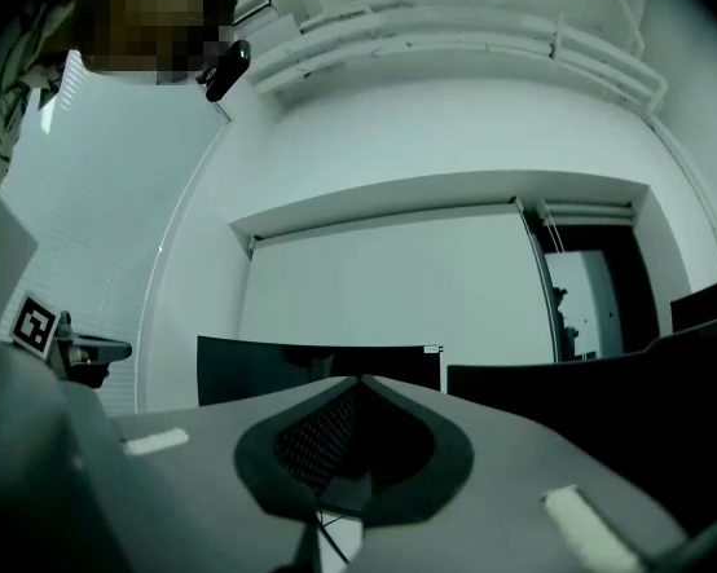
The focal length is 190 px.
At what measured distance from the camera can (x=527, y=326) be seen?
518 millimetres

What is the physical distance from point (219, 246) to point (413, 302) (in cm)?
88.8

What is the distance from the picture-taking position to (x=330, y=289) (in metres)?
0.75

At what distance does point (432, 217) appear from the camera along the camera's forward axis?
723mm

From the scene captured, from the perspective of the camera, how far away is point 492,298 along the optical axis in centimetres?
57.9

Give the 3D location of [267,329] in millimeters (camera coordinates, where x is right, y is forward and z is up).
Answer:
(-388, 779, -182)

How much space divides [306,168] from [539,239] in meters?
1.09

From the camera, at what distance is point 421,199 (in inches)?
28.12

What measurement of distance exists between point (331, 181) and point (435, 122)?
0.56 m

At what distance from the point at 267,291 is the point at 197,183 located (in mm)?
598

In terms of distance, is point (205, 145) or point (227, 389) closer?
point (227, 389)

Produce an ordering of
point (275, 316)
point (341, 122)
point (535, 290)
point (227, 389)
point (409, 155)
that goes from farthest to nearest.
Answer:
point (341, 122) > point (275, 316) > point (409, 155) > point (535, 290) > point (227, 389)

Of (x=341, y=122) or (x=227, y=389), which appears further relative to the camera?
(x=341, y=122)

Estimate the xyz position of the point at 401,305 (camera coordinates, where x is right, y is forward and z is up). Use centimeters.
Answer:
(14.9, 65.7, -6.7)

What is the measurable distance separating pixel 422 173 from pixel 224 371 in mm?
843

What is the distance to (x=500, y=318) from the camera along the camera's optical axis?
0.55 m

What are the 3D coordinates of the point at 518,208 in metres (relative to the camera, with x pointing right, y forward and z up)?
(0.651, 0.630, 0.318)

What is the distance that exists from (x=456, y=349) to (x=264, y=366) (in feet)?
1.79

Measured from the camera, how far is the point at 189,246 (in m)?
0.65

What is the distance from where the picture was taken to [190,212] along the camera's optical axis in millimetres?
651

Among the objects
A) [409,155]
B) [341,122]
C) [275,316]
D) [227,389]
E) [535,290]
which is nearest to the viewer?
[227,389]

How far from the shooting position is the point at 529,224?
0.66 m

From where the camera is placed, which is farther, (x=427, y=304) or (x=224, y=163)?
(x=224, y=163)
